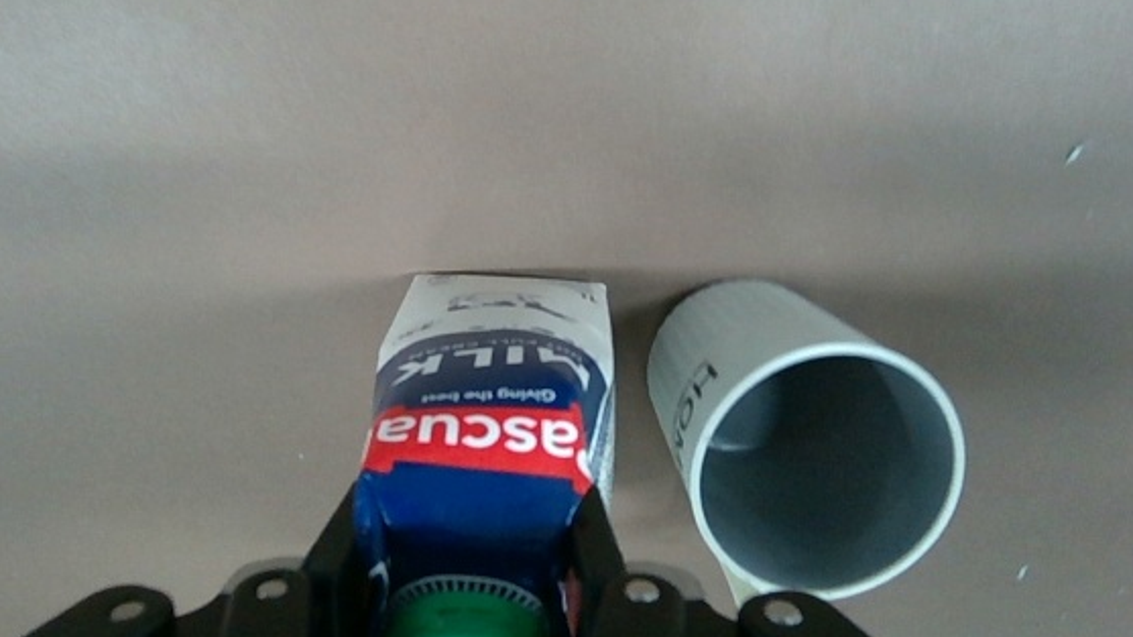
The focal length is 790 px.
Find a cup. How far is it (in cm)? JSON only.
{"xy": [816, 444], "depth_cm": 30.8}
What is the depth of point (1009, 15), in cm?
29.7
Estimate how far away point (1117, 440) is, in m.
0.33
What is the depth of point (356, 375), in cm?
32.4
